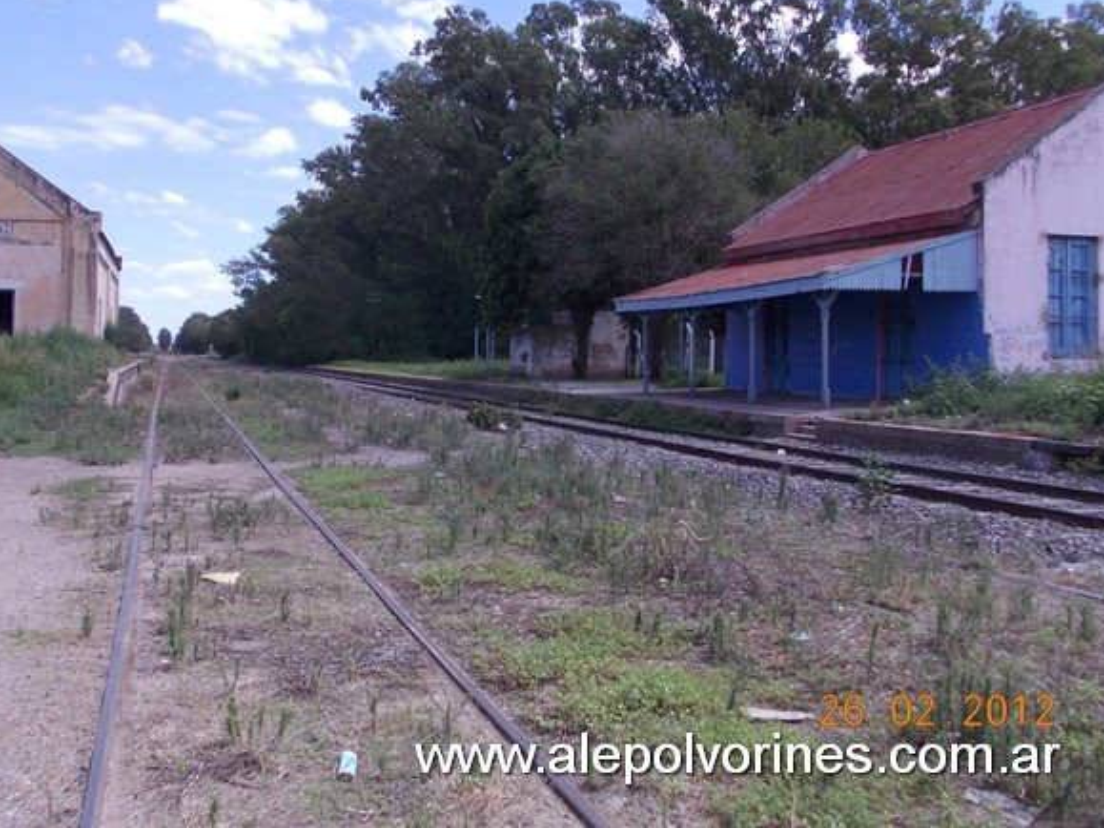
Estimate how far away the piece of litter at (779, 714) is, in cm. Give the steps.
Edge pixels: (743, 712), (814, 718)
Real size ≈ 32.8 cm
Apparent size = √((814 - 743)² + (718 - 712)²) = 71 px
Focal length ≈ 1100 px
Depth = focal length · real size / apparent size = 1100 · 32.8 / 71 = 508.2 cm
